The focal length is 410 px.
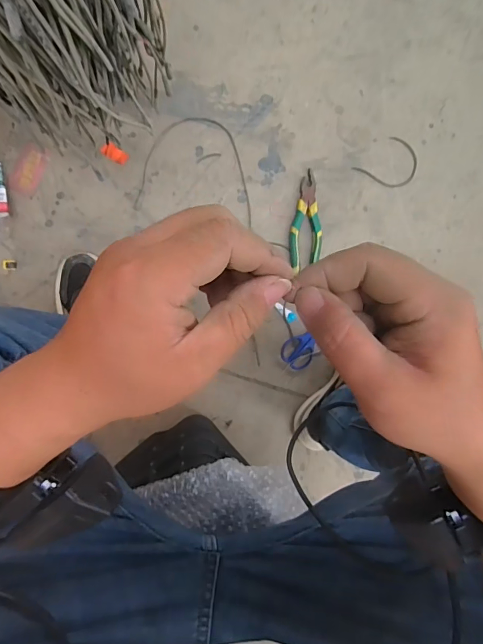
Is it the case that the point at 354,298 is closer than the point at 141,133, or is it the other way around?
the point at 354,298

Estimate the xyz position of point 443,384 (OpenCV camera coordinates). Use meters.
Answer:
(0.088, 0.027, 0.177)

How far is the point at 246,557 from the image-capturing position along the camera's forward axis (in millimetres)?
365

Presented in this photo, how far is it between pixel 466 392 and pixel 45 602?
1.055 ft

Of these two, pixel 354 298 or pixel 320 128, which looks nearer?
pixel 354 298

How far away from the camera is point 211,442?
634 mm

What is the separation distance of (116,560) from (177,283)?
10.99 inches

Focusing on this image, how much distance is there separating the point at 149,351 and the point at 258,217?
25.27 inches

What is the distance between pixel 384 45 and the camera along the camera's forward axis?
0.785 m

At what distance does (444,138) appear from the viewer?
81.5 cm

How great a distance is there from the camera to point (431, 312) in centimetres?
17.4

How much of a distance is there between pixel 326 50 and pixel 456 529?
2.712ft

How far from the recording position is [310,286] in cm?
19.7

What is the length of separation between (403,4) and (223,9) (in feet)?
1.171

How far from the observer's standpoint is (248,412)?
777 mm

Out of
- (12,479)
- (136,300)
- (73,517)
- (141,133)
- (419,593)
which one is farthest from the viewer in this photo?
(141,133)

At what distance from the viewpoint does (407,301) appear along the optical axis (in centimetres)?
17.8

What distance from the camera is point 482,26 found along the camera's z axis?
810 millimetres

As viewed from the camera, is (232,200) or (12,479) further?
(232,200)

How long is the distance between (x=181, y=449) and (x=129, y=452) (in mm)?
187

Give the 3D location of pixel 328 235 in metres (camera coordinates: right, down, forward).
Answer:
(0.170, -0.169, 0.789)

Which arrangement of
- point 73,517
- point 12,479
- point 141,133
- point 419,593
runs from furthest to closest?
point 141,133 → point 419,593 → point 73,517 → point 12,479

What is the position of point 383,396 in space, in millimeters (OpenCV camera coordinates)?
(63, 33, 179)
